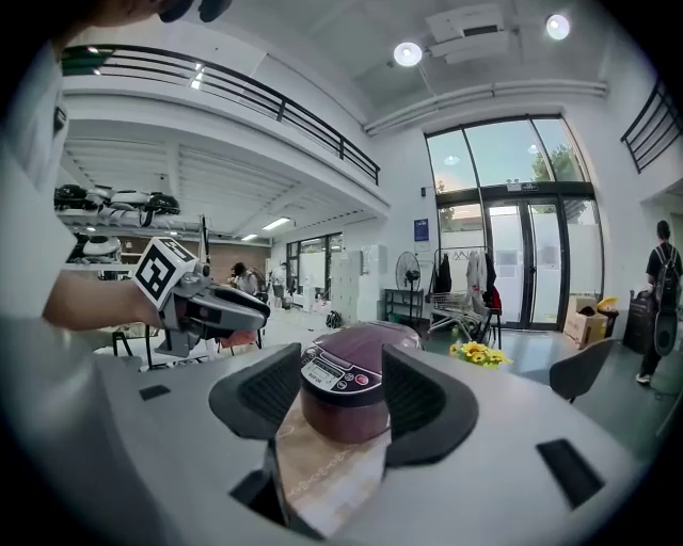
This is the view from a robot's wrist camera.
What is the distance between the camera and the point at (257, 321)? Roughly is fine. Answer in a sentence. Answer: The camera is separated from the point at (257, 321) by 0.2 meters.
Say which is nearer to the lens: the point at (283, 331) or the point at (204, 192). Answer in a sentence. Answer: In this photo, of the point at (283, 331) and the point at (204, 192), the one closer to the camera is the point at (204, 192).
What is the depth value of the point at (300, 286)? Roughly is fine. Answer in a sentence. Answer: The camera is separated from the point at (300, 286) by 5.7 meters.
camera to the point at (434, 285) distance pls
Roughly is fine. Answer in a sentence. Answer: The distance from the camera to the point at (434, 285) is 2.7 meters.
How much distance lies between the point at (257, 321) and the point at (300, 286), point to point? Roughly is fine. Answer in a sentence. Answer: The estimated distance from the point at (300, 286) to the point at (257, 321) is 5.7 meters.
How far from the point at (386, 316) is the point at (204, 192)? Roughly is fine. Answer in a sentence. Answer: In the real scene, the point at (204, 192) and the point at (386, 316) are separated by 4.5 meters, point to point.
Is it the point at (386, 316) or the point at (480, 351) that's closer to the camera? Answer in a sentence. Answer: In this photo, of the point at (386, 316) and the point at (480, 351), the one closer to the camera is the point at (480, 351).
